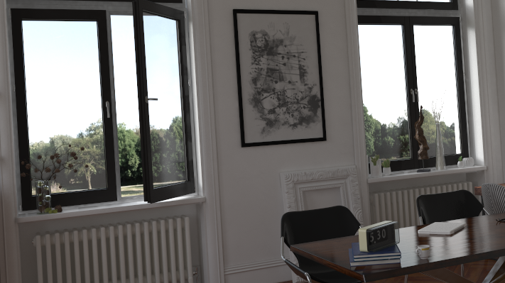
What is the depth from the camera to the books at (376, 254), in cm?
346.9
